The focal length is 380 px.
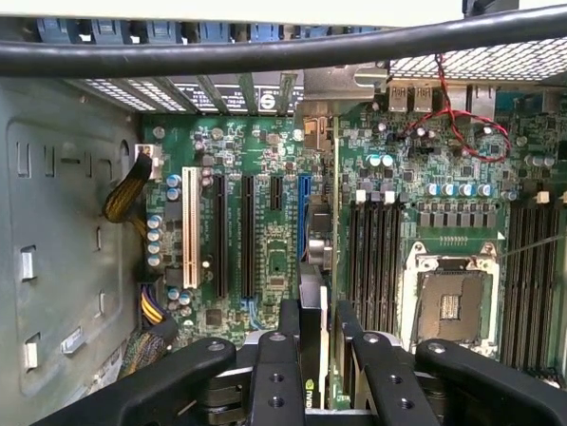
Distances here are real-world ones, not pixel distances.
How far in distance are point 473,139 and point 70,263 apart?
27.8 centimetres

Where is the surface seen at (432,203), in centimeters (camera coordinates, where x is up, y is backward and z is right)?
(0.7, -28.0, 11.3)

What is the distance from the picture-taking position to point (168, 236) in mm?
276

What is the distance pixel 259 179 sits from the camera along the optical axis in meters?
0.28

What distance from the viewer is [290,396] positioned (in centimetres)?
8.0

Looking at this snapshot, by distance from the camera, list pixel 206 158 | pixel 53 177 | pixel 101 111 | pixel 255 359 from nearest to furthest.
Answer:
pixel 255 359 → pixel 53 177 → pixel 101 111 → pixel 206 158

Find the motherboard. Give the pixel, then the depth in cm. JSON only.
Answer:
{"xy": [270, 267], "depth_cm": 28.1}

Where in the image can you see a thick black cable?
(270,52)

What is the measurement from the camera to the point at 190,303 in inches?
11.04

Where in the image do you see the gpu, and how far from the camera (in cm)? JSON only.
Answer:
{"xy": [313, 300], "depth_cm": 14.3}

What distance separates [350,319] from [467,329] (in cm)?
20.3

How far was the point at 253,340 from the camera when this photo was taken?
0.12 meters

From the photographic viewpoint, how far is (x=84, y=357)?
0.20 meters

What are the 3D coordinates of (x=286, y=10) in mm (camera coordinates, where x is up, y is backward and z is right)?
(65, -119, 1)

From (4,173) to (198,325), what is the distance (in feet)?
0.59

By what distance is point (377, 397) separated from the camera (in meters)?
0.08

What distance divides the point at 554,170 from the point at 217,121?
10.20 inches

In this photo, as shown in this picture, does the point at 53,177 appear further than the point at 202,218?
No

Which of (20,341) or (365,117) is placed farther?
(365,117)

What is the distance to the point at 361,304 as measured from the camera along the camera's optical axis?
284 mm
